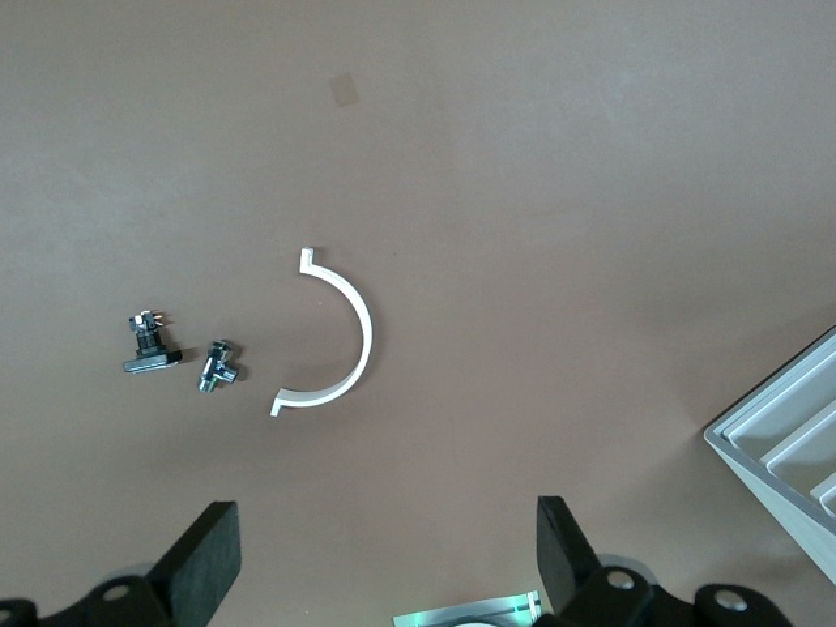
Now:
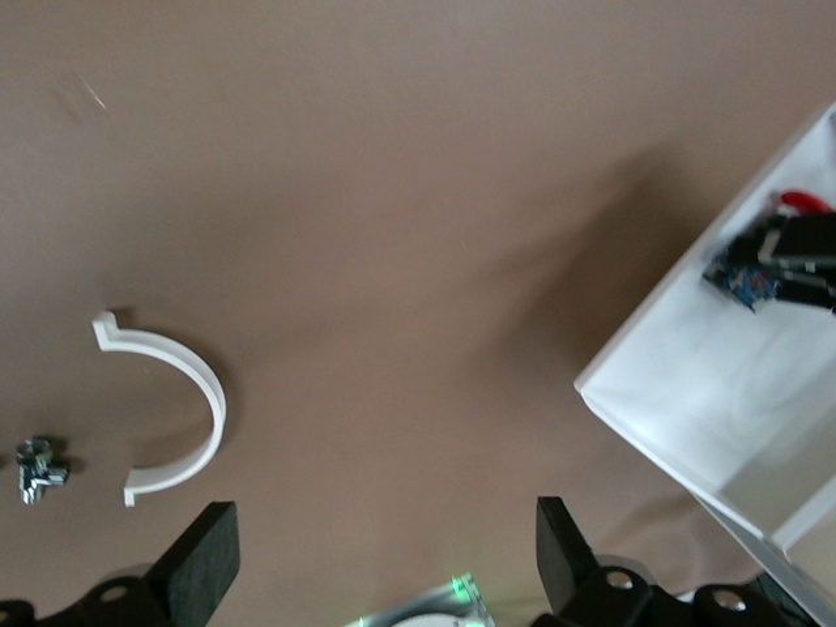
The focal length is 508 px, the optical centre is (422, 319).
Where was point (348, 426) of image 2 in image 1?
[463, 396]
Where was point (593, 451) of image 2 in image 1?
[682, 486]
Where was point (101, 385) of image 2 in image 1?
[284, 308]
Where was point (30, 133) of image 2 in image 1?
[307, 110]
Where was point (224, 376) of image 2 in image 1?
[376, 328]
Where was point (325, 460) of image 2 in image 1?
[436, 424]
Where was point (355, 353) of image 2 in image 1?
[486, 329]
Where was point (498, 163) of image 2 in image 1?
[635, 192]
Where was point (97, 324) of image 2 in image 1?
[303, 253]
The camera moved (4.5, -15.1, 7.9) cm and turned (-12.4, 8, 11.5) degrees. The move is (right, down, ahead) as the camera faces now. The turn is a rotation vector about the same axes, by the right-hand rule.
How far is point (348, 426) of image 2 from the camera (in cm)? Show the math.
Match in image 1: (463, 396)
Lens distortion: small
Without the rotation = (463, 396) rotated by (12.4, -8, -11.5) degrees = (395, 283)
Shift in y = 283 − 426 = -143 px
Pixels from centre = 283 − 319 = -36 px
Depth = (focal length × move down − pixels from centre × move ahead) / shift = (508 × (-15.1) − (-36) × 7.9) / (-143) = (-7670.8 − (-284.4)) / (-143) = -7386.4 / (-143) = 51.7 cm
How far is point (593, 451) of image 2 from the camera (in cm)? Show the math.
Match in image 1: (682, 486)
Lens distortion: small
Without the rotation = (682, 486) rotated by (12.4, -8, -11.5) degrees = (606, 322)
Shift in y = 322 − 451 = -129 px
Pixels from centre = 322 − 319 = 3 px
Depth = (focal length × move down − pixels from centre × move ahead) / shift = (508 × (-15.1) − 3 × 7.9) / (-129) = (-7670.8 − 23.7) / (-129) = -7694.5 / (-129) = 59.6 cm
